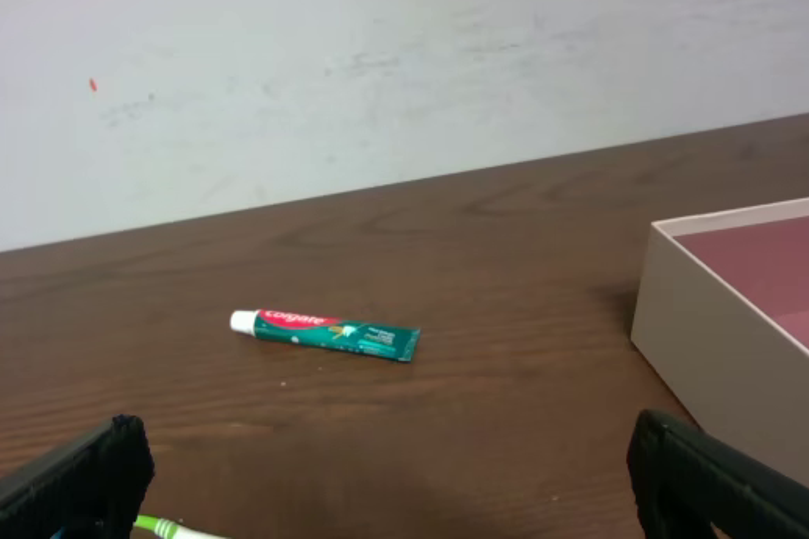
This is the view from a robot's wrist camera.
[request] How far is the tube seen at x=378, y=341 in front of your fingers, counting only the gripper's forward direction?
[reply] 9.1 in
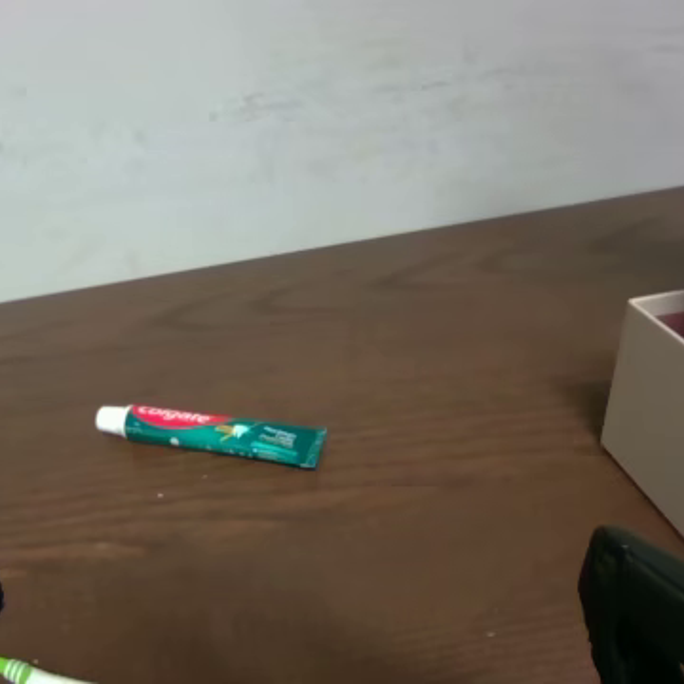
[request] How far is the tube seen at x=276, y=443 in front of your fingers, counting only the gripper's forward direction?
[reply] 9.0 in
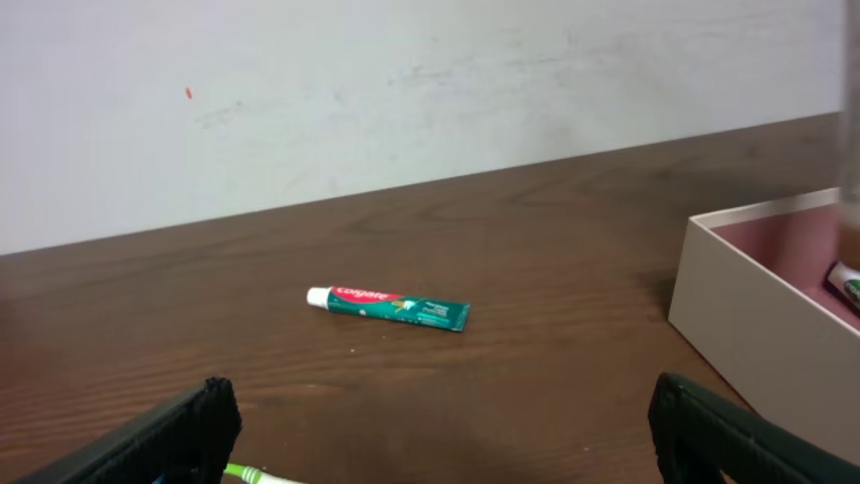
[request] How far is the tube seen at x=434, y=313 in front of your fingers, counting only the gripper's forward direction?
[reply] 9.0 in
